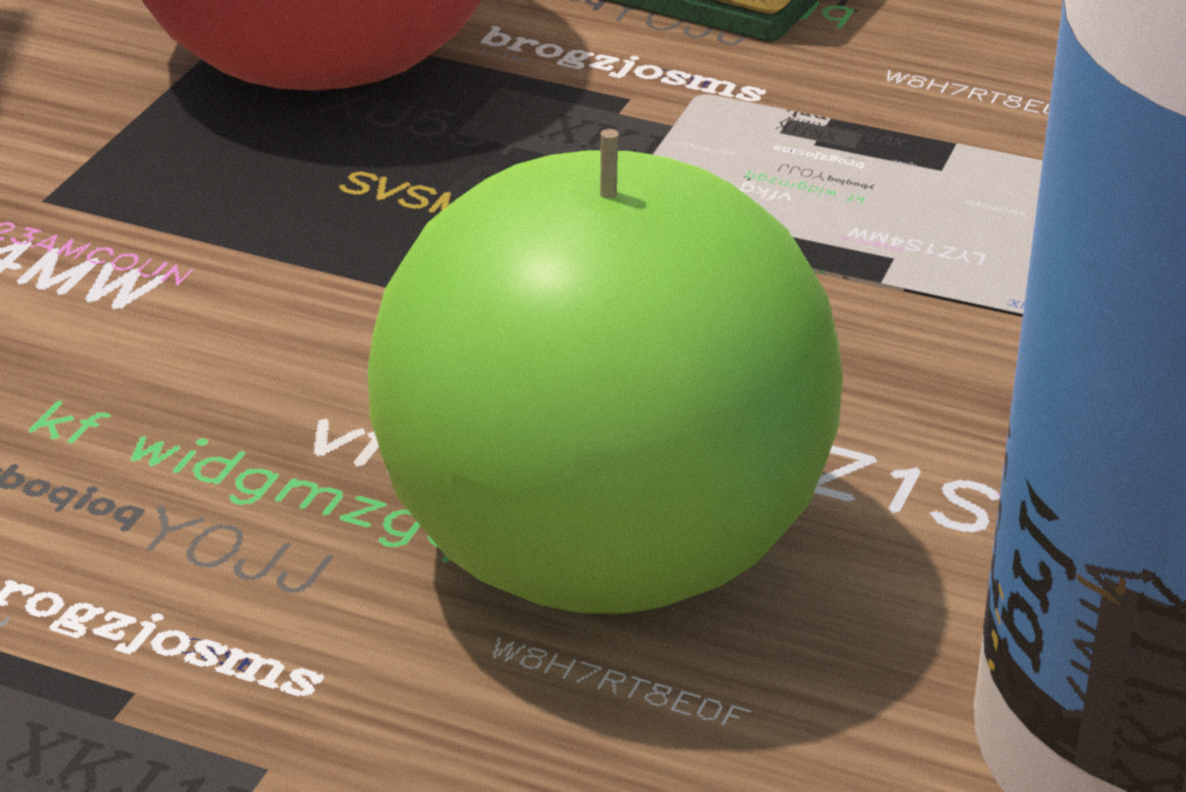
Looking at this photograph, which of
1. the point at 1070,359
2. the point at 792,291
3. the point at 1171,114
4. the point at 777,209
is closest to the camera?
the point at 1171,114

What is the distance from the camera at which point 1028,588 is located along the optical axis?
365mm

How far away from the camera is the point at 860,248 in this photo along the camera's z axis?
1.643 feet

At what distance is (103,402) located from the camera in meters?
0.460

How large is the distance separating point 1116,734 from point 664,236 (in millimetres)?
94

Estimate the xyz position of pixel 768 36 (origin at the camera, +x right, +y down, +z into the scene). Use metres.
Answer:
(0.037, -0.075, 0.565)

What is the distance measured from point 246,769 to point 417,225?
148 mm

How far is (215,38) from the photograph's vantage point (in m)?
0.518

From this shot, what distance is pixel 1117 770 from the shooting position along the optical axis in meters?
0.364

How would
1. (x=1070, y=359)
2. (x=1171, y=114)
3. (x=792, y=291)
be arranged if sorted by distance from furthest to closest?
1. (x=792, y=291)
2. (x=1070, y=359)
3. (x=1171, y=114)

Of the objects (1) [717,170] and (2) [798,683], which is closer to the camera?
(2) [798,683]

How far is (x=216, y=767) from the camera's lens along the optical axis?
388 mm

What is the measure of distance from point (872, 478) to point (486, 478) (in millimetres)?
89

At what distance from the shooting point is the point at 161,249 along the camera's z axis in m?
0.499

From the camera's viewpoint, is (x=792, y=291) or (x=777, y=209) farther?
(x=777, y=209)

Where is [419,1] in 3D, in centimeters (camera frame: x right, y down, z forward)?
(-3.3, -7.6, 51.6)

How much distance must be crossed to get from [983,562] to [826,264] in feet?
0.286

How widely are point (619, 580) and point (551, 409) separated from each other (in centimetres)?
3.0

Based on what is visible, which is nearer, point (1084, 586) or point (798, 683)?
point (1084, 586)

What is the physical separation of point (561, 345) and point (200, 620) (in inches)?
3.14

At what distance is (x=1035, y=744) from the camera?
37.4cm

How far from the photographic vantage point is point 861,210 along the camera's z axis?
511mm

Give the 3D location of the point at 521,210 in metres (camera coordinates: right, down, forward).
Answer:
(-0.010, -0.027, 0.389)
